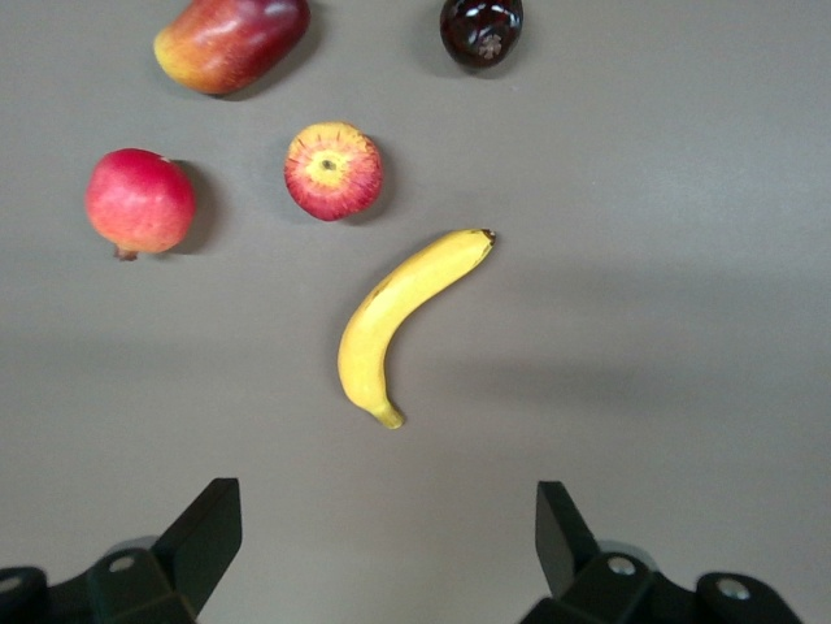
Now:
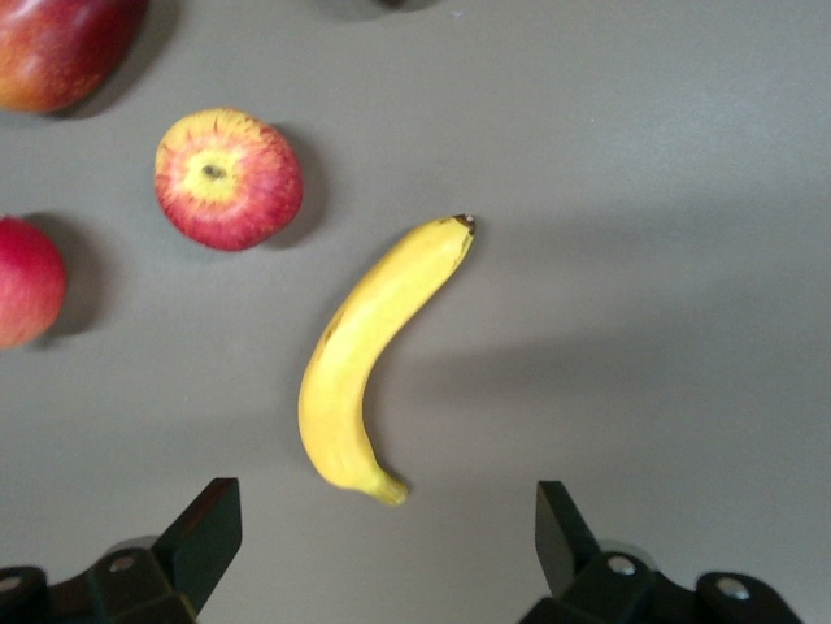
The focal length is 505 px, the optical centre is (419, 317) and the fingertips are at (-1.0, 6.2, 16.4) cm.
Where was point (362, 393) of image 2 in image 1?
[390, 339]
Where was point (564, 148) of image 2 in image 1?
[570, 198]
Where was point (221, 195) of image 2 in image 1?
[330, 181]
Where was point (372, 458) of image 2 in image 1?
[383, 390]
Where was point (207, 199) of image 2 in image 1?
[320, 182]
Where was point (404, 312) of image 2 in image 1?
[433, 288]
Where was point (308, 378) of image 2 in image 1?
[354, 320]
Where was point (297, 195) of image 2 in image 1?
[378, 191]
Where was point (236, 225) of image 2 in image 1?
[336, 204]
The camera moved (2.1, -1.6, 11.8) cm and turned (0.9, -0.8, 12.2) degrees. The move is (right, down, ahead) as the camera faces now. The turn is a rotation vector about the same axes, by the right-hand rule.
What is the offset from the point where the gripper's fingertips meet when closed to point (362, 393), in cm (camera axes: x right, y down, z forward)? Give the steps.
Same point in image 1: (390, 339)
Lens distortion: small
Without the rotation = (390, 339) rotated by (-0.9, 0.8, -12.2) degrees = (403, 352)
Disparity in x = 403 − 362 = 41 px
Pixels from centre = 403 − 419 = -16 px
Depth = (focal length × move right − pixels from centre × move ahead) / disparity = (505 × 2.1 − (-16) × 11.8) / 41 = (1060.5 − (-188.8)) / 41 = 1249.3 / 41 = 30.5 cm
Right of the camera = (x − centre x) × depth / focal length = (362 − 419) × 30.5 / 505 = -3.4 cm
Down from the camera = (y − centre y) × depth / focal length = (393 − 317) × 30.5 / 505 = 4.6 cm
From the fingertips = (right, down, depth) − fingertips = (-3.4, 4.6, 30.5) − (-1.0, 6.2, 16.4) = (-2.4, -1.6, 14.1) cm
Between the fingers? no
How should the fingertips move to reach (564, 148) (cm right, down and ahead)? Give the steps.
Same point in image 1: (570, 198)
Lens distortion: small
Without the rotation = (570, 198) rotated by (-0.9, 0.8, -12.2) degrees = (549, 176)
Disparity in y = 176 − 148 = 28 px
Pixels from centre = 176 − 317 = -141 px
Depth = (focal length × move down − pixels from centre × move ahead) / disparity = (505 × (-1.6) − (-141) × 11.8) / 28 = (-808 − (-1663.8)) / 28 = 855.8 / 28 = 30.6 cm
Right of the camera = (x − centre x) × depth / focal length = (564 − 419) × 30.6 / 505 = 8.8 cm
Down from the camera = (y − centre y) × depth / focal length = (148 − 317) × 30.6 / 505 = -10.2 cm
From the fingertips = (right, down, depth) − fingertips = (8.8, -10.2, 30.6) − (-1.0, 6.2, 16.4) = (9.8, -16.4, 14.2) cm
Between the fingers? no
